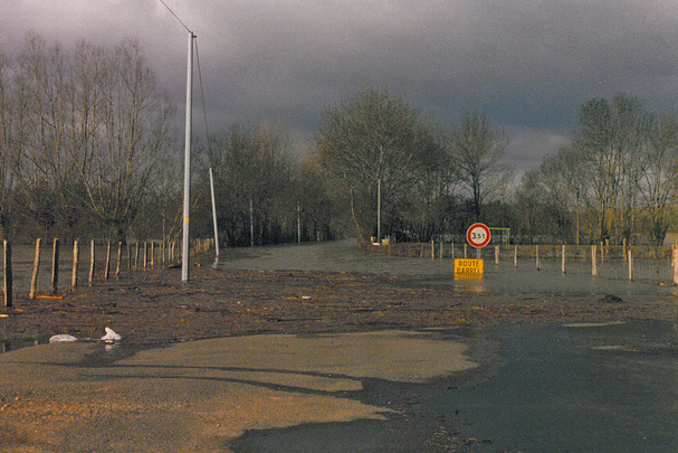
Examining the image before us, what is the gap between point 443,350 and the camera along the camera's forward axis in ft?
30.4

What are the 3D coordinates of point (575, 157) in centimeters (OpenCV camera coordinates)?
(2562, -749, 6787)

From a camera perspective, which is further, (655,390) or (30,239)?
(30,239)

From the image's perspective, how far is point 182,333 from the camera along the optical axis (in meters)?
11.1

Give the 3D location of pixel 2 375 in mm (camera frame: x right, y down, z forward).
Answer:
(-3820, 1688, 7095)

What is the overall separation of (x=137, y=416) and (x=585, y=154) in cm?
6601

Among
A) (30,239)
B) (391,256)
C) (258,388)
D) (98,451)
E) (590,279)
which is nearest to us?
(98,451)

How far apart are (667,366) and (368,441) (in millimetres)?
5183

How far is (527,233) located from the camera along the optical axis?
7631 centimetres

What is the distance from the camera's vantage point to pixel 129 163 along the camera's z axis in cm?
5934

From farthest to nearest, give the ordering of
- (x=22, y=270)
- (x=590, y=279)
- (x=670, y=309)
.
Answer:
(x=22, y=270), (x=590, y=279), (x=670, y=309)

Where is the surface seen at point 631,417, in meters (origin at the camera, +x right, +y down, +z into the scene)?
(2.69, 1.75, 5.74)

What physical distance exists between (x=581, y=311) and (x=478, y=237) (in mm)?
6452

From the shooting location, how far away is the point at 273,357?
861 centimetres

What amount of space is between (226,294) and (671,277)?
2370 cm

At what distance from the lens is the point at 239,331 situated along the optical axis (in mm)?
11396

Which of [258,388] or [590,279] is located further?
[590,279]

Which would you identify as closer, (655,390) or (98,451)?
(98,451)

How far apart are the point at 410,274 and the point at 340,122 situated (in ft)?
125

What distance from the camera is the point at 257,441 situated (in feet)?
16.1

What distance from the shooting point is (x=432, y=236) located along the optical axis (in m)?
73.9

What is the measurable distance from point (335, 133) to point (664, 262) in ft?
112

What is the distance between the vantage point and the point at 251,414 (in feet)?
18.4
